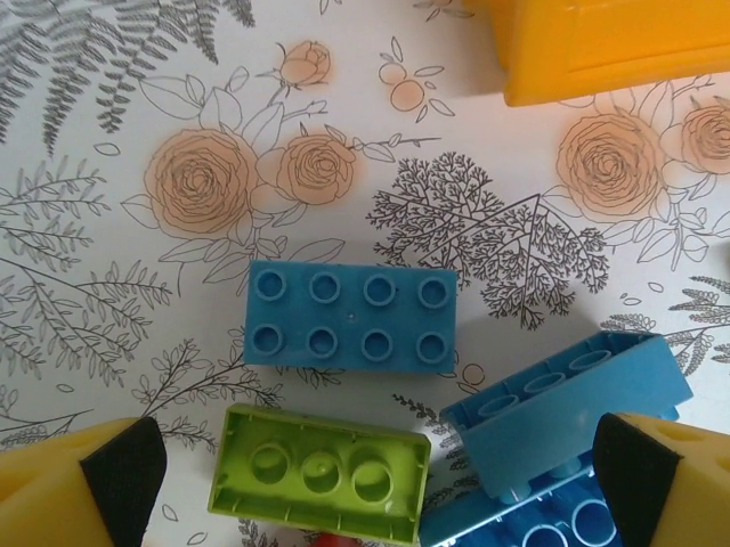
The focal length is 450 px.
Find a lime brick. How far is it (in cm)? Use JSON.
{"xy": [323, 473], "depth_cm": 13.9}
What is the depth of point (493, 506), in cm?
12.6
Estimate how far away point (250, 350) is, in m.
0.132
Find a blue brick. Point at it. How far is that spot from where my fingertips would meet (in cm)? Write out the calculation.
Where the fingertips would meet: pixel (377, 436), depth ~ 9.4 cm
Blue brick: pixel (350, 313), depth ~ 13.2 cm
Ahead = object depth - fingertip depth = 13.2 - 9.4 = 3.8 cm
Right of the fingertips ~ -0.7 cm
Down from the fingertips ~ -2.3 cm
Distance = sqrt(ahead**2 + right**2 + down**2) = sqrt(3.8**2 + (-0.7)**2 + (-2.3)**2) = 4.5 cm
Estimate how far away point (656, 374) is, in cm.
12.1
